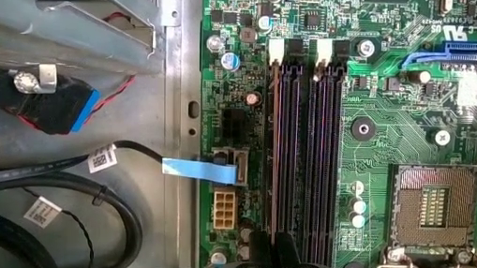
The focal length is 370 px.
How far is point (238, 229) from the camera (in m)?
0.185
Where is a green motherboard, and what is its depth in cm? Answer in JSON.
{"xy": [434, 162], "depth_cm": 18.5}
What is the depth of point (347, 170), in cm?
18.5
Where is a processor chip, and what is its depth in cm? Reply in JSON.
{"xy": [434, 197], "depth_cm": 18.6}
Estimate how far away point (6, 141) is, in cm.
19.7
